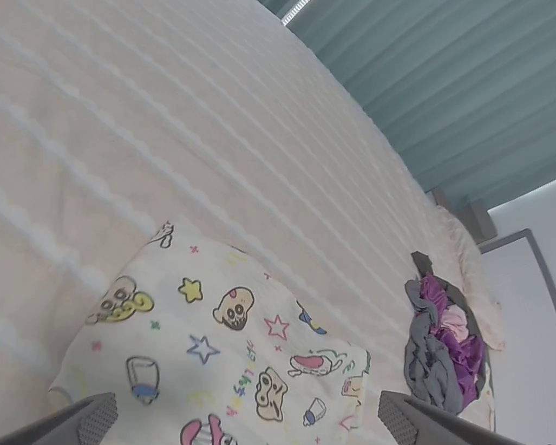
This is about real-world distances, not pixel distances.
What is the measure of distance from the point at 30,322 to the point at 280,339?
21.9 centimetres

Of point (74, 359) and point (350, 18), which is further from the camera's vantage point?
point (350, 18)

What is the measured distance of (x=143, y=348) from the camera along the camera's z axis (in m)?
0.168

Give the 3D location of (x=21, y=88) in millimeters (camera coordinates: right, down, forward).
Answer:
(-266, -156, 215)

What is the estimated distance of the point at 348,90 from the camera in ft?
5.015

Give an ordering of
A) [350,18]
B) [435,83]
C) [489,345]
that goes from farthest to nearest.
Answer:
[435,83] > [350,18] > [489,345]

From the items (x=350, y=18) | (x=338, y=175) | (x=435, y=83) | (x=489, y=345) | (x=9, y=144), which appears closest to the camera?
(x=9, y=144)

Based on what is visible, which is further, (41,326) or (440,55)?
(440,55)

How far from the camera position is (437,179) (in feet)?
5.922

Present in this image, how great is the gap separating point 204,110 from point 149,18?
25.4 centimetres

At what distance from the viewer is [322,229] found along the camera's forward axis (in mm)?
486

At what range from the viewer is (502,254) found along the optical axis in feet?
4.776

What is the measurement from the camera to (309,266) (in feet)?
1.357

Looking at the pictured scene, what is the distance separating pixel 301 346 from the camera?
0.258m

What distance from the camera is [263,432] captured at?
0.200 metres

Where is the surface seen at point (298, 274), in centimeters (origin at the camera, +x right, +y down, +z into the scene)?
(2.9, 7.1, 38.7)

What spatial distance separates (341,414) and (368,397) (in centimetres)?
14.8

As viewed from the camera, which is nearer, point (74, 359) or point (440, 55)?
point (74, 359)

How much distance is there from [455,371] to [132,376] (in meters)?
0.664

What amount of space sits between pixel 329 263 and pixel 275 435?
0.293 meters

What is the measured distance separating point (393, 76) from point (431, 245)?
95.5 centimetres

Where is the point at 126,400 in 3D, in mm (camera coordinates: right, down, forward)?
(-99, 117, 145)

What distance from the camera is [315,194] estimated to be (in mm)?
527
